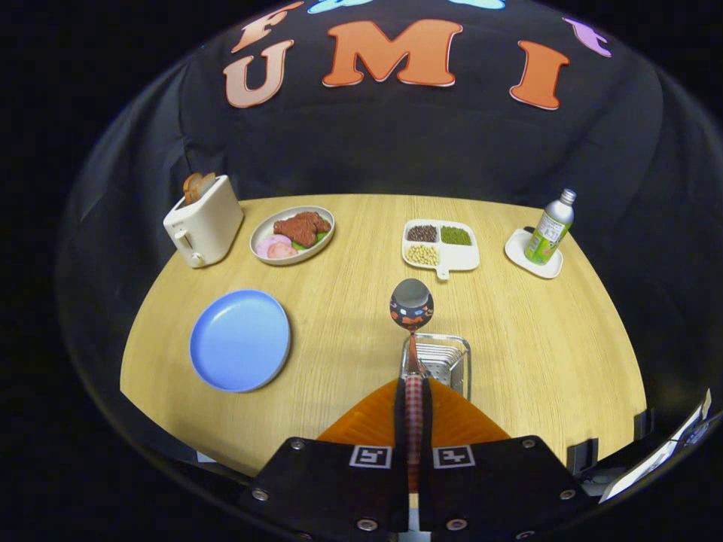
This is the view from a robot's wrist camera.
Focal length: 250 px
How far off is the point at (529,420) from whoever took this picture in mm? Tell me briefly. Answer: 218 mm or so.
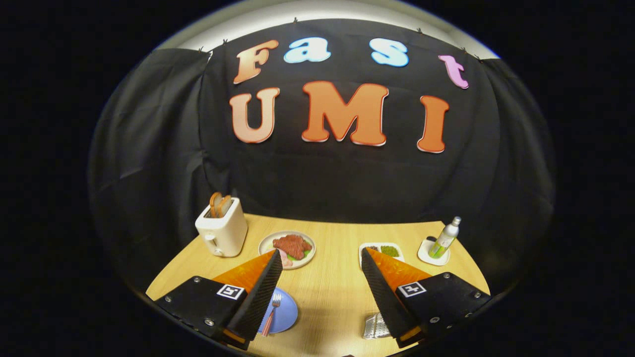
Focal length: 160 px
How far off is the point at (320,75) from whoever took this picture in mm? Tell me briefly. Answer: 553 mm or so.
